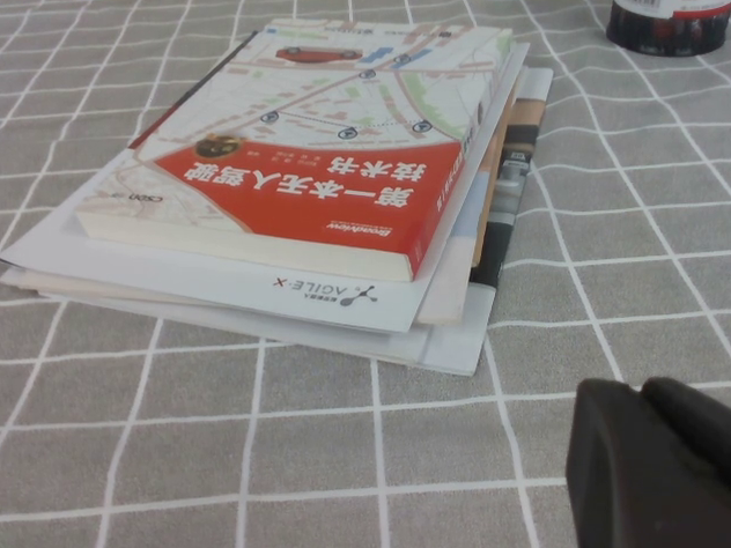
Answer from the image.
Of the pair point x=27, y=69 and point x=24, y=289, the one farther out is point x=27, y=69.
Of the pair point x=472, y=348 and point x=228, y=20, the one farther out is point x=228, y=20.
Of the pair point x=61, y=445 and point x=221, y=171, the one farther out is point x=221, y=171.
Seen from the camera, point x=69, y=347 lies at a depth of 31.6 cm.
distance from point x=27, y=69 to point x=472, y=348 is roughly 44.7 cm
